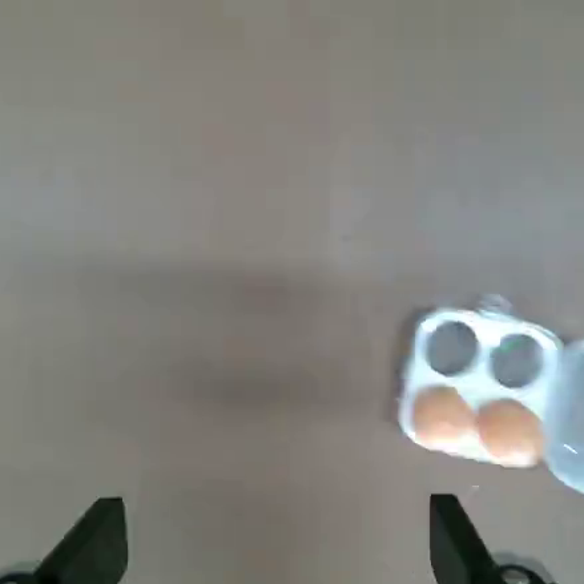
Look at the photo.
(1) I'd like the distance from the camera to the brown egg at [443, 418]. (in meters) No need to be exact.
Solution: The depth is 0.36 meters.
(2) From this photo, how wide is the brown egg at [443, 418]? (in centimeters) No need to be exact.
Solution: Just about 4 centimeters.
